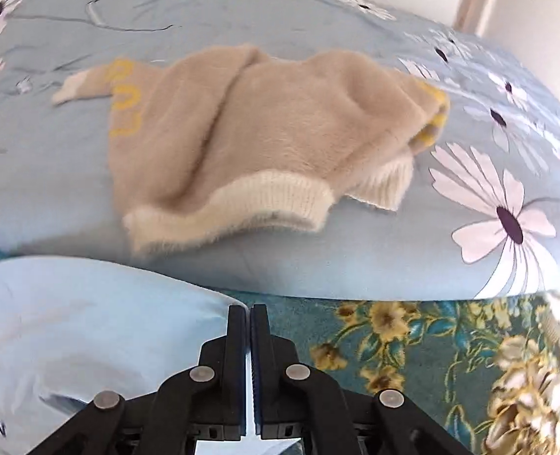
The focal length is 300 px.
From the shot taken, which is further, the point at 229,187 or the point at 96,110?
the point at 96,110

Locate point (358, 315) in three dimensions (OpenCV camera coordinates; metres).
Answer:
(0.073, 0.080, 0.262)

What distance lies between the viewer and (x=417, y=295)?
0.257 metres

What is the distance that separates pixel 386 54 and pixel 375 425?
648 millimetres

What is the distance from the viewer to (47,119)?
1.066ft

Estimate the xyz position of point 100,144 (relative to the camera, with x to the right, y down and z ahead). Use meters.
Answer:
(-0.208, -0.101, 0.302)

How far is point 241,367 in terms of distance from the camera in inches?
3.44

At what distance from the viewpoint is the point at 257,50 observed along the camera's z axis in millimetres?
328

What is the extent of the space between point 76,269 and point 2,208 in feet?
0.489

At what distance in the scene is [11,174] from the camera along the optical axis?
263mm

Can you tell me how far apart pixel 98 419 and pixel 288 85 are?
29.4 centimetres

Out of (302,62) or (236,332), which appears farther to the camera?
(302,62)

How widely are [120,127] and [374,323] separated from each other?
347mm

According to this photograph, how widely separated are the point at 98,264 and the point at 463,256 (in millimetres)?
331

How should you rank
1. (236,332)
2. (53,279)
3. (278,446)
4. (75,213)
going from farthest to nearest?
(75,213)
(53,279)
(278,446)
(236,332)

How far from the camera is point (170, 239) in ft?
0.687

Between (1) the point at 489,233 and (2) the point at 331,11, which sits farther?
(2) the point at 331,11

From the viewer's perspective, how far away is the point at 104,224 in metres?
0.236

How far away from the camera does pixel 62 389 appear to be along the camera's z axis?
168mm

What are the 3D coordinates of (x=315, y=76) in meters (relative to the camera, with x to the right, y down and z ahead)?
(0.040, -0.154, 0.281)

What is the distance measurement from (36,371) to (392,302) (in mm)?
335

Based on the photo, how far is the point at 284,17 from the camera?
60.7 centimetres

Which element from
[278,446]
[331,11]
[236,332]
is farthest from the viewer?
[331,11]
